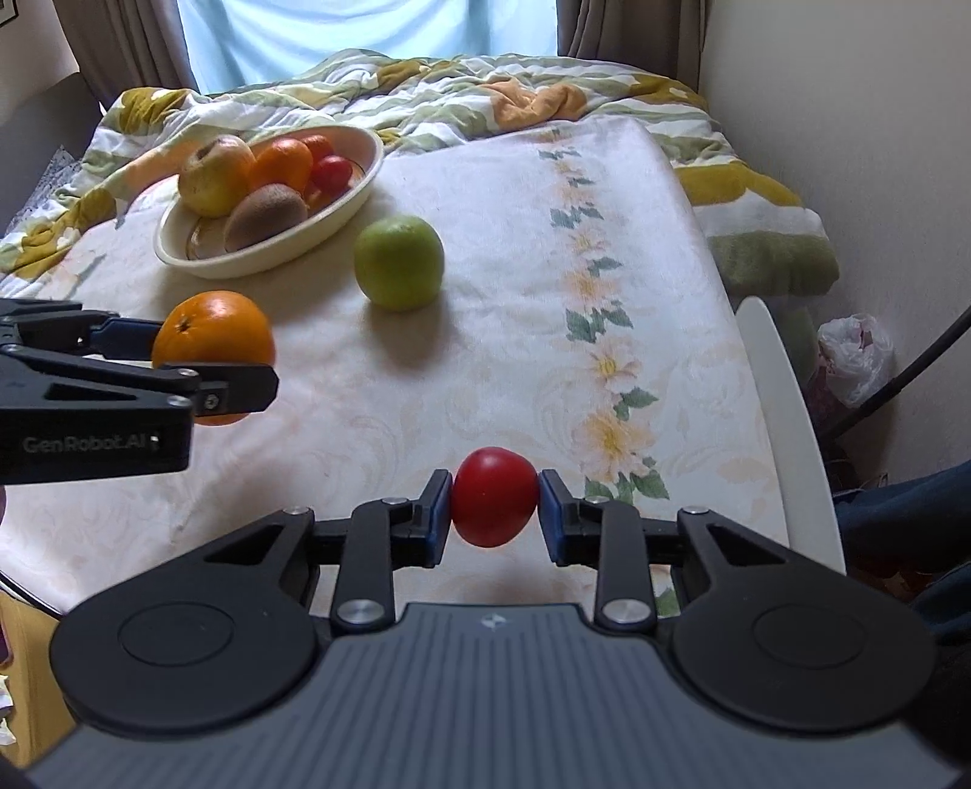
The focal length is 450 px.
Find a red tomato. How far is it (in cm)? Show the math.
Pixel: (497, 486)
Edge pixels: (484, 547), (504, 449)
Size in pixels = sqrt((504 - 484)^2 + (547 - 449)^2) = 100 px
True size ≈ 3.1 cm
Distance = focal length * true size / size in pixels = 450 * 3.1 / 100 = 13.9 cm
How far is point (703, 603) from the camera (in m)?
0.06
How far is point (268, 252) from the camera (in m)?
0.25
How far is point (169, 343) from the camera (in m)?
0.14
